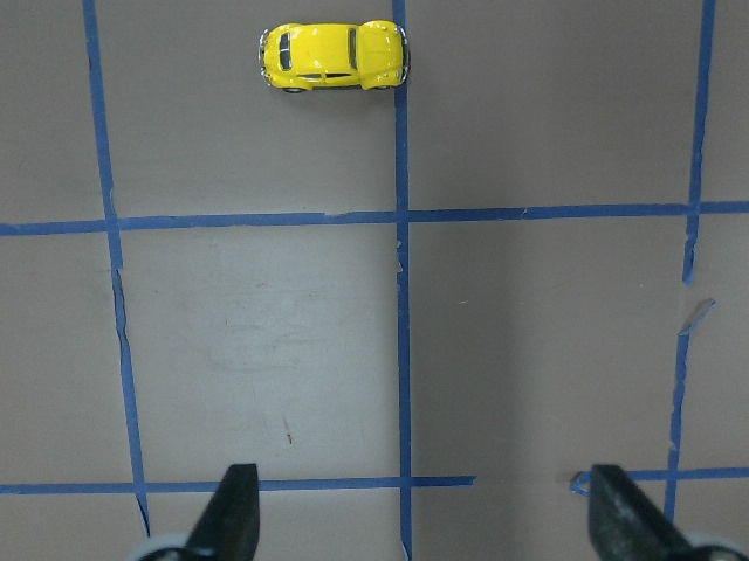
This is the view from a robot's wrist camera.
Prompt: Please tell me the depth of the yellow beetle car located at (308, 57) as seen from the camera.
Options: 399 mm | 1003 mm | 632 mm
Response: 399 mm

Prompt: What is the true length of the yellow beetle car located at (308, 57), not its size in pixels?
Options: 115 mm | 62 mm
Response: 115 mm

